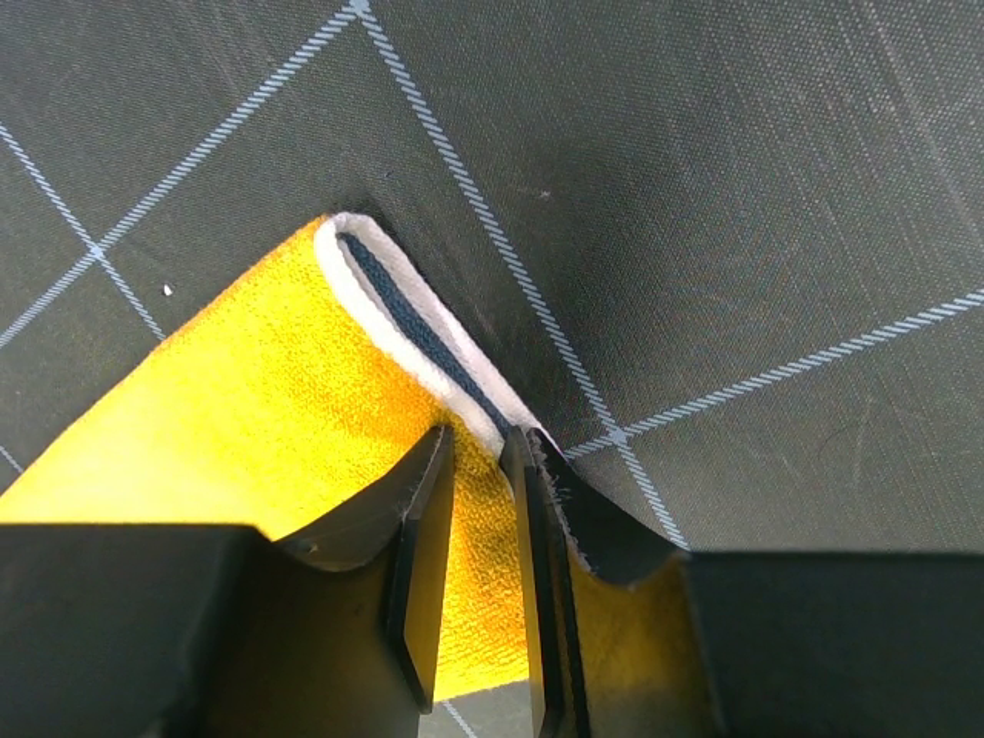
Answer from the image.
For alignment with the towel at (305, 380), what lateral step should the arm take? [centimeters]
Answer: Looks like 4.4 cm to the left.
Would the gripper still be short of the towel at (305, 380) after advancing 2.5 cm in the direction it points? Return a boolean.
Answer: False
